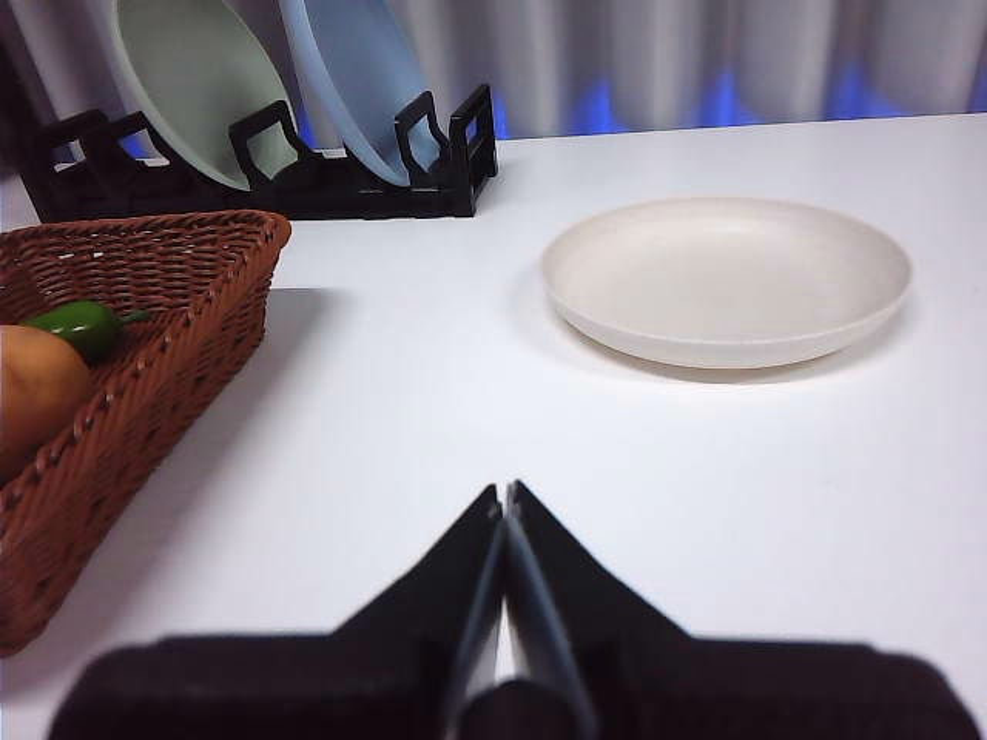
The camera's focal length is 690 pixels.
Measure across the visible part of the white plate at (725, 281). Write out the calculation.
Physical size ≈ 18.9 cm
Edge pixels: (545, 284), (910, 284)
Size in the image = 910 − 545 = 365 px
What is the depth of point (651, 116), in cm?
74.3
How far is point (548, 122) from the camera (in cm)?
75.9
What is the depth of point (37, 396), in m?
0.284
